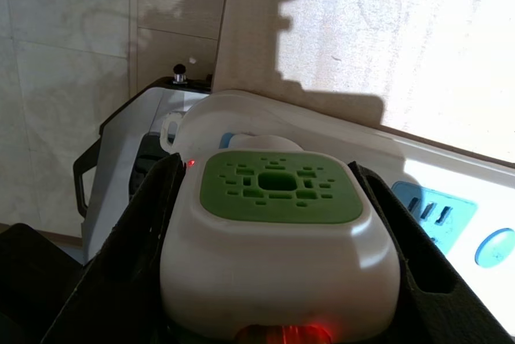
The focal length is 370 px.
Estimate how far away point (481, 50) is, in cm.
14.9
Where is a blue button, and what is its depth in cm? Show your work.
Location: (497, 246)
Edge pixels: (479, 265), (513, 230)
Span in pixels = √((513 − 479)² + (265 − 230)²) = 49 px
Real span ≈ 2.2 cm
Distance from the camera = focal length × real span ÷ span in pixels = 370 × 2.2 ÷ 49 = 16.6 cm
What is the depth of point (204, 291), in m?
0.07
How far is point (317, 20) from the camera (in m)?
0.15
